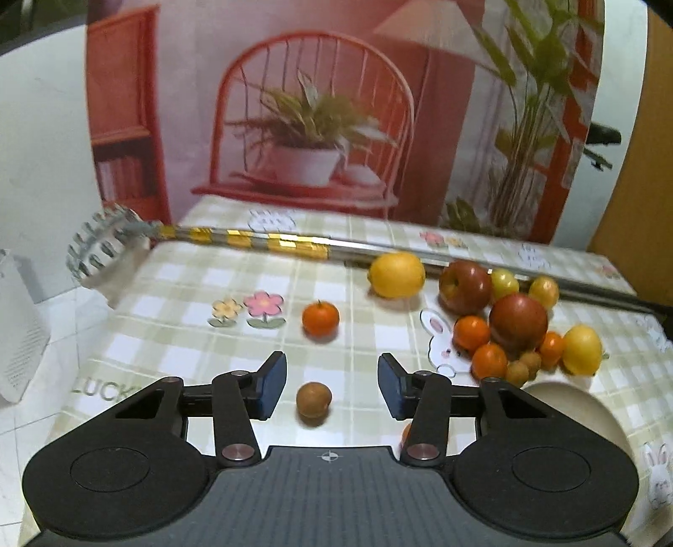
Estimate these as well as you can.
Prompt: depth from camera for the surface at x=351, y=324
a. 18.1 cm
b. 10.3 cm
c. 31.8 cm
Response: c.

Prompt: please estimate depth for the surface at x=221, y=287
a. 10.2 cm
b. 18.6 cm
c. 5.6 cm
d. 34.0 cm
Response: d.

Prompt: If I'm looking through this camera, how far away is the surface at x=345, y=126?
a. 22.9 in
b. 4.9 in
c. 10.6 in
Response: a.

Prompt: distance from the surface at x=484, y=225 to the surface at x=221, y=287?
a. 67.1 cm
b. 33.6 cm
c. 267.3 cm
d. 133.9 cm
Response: a.

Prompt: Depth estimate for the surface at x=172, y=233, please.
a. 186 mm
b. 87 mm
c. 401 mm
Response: c.

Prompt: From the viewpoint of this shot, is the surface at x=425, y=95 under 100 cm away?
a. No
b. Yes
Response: b.

